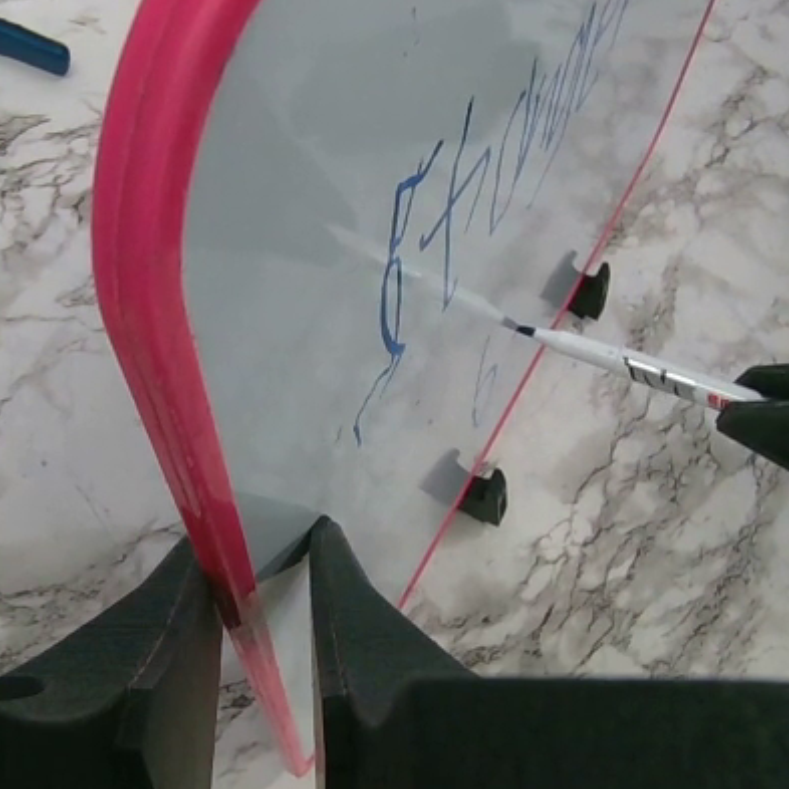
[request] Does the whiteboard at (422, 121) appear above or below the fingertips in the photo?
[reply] Above.
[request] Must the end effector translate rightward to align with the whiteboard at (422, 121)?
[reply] Yes.
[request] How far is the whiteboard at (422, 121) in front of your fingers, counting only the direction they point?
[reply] 1.8 cm.
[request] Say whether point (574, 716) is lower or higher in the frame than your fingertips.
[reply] Lower.
